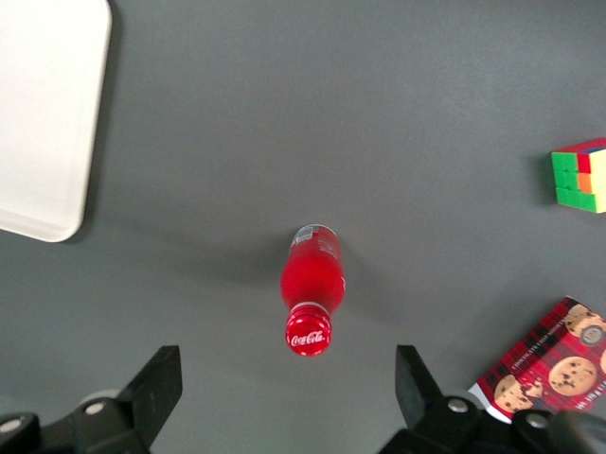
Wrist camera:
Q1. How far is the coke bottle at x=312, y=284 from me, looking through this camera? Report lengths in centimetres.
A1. 26.6 centimetres

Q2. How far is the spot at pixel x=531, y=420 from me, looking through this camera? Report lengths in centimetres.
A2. 8.8 centimetres

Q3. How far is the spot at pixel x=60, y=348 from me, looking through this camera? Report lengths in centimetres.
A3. 43.4 centimetres

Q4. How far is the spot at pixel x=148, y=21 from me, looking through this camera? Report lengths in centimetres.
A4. 34.9 centimetres

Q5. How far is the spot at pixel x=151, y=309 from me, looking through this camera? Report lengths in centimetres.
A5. 42.1 centimetres

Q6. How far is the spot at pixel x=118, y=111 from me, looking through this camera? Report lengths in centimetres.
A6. 36.9 centimetres

